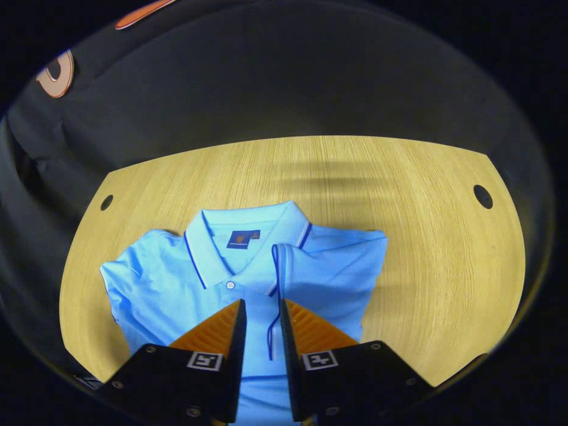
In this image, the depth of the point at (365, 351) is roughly 6.3 cm.
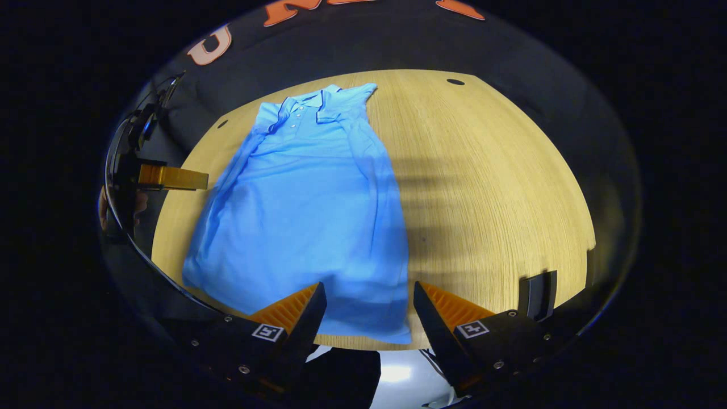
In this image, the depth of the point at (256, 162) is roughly 25.5 cm.
